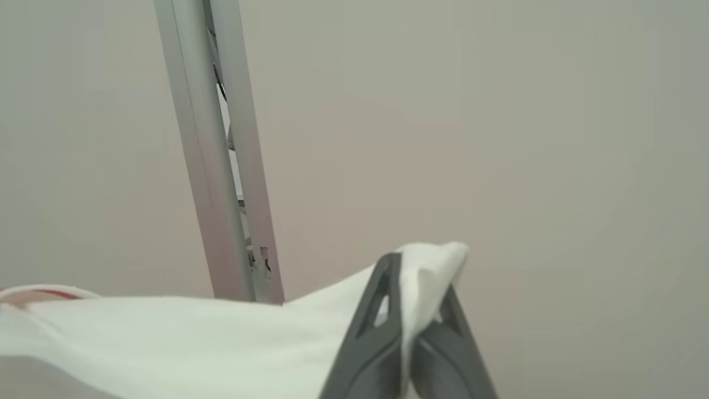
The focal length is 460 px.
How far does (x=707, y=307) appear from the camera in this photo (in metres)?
0.33

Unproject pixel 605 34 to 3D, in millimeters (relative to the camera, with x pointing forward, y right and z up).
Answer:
(305, 175, 116)

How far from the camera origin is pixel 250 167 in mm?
432

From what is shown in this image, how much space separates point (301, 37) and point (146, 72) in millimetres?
153

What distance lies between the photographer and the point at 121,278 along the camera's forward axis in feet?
1.68

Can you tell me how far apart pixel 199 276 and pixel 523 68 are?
0.36 meters

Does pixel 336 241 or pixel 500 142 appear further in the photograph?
pixel 336 241

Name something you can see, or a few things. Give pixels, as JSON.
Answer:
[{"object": "white sleeve", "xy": [177, 357]}]

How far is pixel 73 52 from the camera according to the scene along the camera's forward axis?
0.45 meters

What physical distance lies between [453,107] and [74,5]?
35.7cm

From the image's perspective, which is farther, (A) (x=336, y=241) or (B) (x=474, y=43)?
(A) (x=336, y=241)

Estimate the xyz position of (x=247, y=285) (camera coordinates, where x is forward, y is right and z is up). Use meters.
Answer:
(0.470, -0.103, -0.084)

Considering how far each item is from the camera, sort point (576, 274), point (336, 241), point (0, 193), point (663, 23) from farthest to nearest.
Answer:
point (0, 193) → point (336, 241) → point (576, 274) → point (663, 23)

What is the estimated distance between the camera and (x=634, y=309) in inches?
13.72

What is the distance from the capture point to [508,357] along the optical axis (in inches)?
15.66

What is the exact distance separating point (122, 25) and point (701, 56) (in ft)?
1.53

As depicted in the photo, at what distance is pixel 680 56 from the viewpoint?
0.958ft

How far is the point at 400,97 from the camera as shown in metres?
0.37
